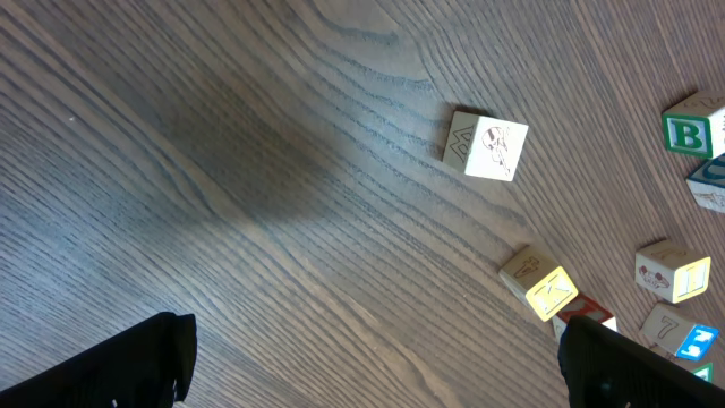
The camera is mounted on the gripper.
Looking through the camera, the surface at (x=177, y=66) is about 17.1 cm away.
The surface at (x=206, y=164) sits 18.8 cm from the camera.
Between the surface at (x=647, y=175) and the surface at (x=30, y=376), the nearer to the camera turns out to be the surface at (x=30, y=376).
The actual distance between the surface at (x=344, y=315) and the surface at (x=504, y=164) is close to 13.4 cm.
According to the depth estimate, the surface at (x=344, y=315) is 23.7 cm from the camera.
